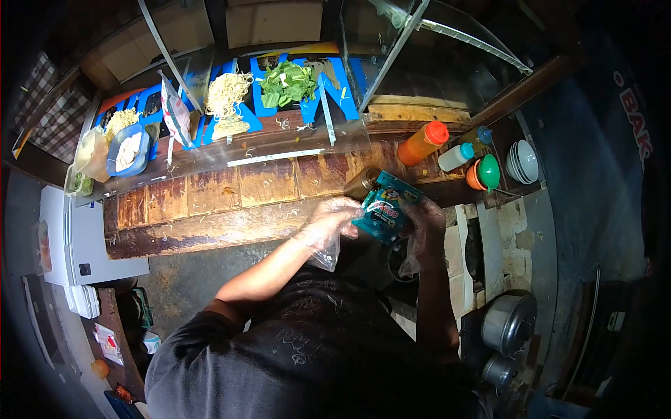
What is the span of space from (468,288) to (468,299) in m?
0.062

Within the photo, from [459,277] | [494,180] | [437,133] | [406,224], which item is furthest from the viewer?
[459,277]

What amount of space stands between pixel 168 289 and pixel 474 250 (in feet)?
7.074

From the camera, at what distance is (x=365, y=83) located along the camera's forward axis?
0.481 m

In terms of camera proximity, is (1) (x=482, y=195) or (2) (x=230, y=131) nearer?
(2) (x=230, y=131)

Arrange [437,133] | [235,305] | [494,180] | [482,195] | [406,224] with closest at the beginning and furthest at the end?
1. [235,305]
2. [406,224]
3. [437,133]
4. [494,180]
5. [482,195]

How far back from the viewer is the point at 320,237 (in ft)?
1.246

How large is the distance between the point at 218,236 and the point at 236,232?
49mm

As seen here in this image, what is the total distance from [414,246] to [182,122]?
19.51 inches

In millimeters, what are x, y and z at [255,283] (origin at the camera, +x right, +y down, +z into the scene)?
(-131, 135, 349)

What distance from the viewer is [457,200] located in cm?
65.7

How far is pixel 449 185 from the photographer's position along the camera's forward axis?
64.0 cm

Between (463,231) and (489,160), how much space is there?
0.504m

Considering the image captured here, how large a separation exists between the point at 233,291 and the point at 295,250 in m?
0.138

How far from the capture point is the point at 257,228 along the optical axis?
519mm

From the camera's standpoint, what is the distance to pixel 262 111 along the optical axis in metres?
0.426

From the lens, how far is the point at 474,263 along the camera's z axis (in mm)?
1212

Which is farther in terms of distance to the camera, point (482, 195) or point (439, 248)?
point (482, 195)

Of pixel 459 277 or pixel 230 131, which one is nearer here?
pixel 230 131

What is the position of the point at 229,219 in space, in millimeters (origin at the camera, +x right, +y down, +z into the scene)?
(-255, 32, 508)

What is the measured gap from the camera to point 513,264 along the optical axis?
89.0cm

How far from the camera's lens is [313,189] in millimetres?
557

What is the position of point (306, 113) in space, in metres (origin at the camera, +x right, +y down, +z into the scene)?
(-0.050, -0.205, 0.443)
